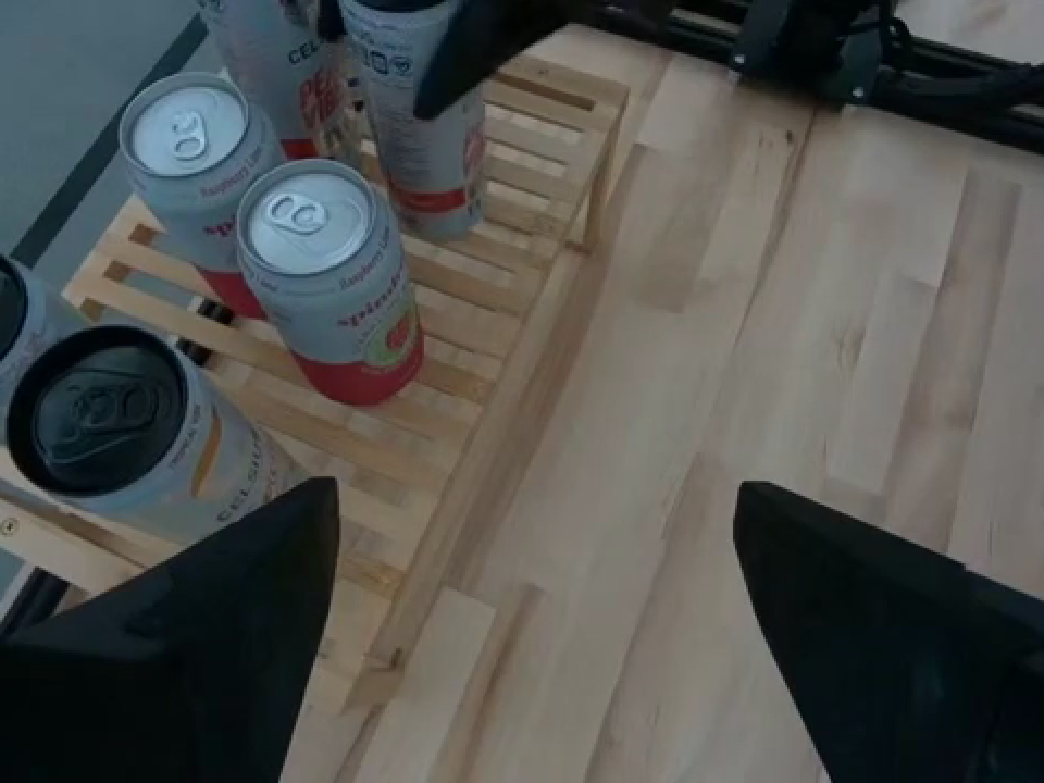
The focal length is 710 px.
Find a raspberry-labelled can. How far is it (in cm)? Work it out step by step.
Location: (201, 148)
Endpoints: (164, 227), (282, 153)
Size in pixels = √((282 - 164)² + (227 - 153)²) = 139 px
Physical size ≈ 6.0 cm
Depth = focal length × physical size / size in pixels = 710 × 6.0 / 139 = 30.6 cm
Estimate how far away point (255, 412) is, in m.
0.368
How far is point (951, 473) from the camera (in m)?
0.514
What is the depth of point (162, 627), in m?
0.061
